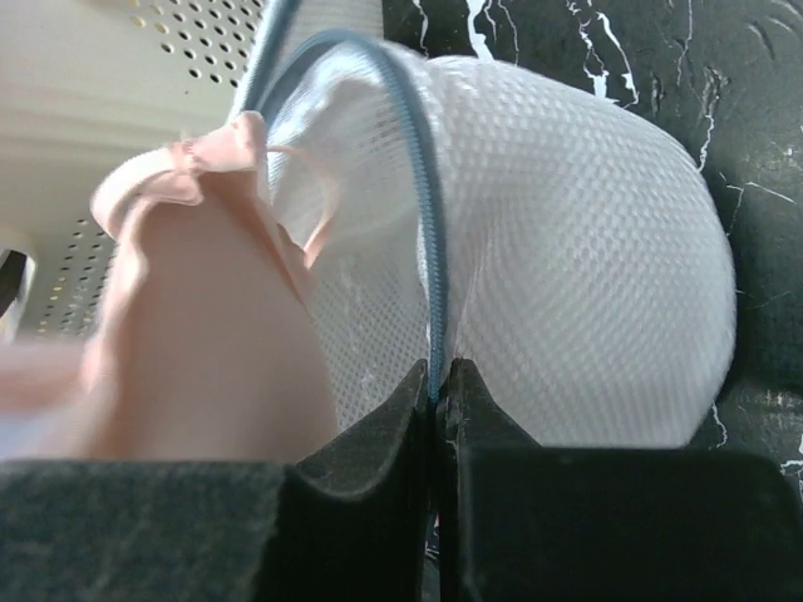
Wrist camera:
The forward distance from the fingertips along the gripper's pointing direction to the laundry bag located at <507, 210> is 27 mm.
With respect to the gripper tips, the lateral displacement of the laundry bag located at <507, 210> is 18 mm to the right.
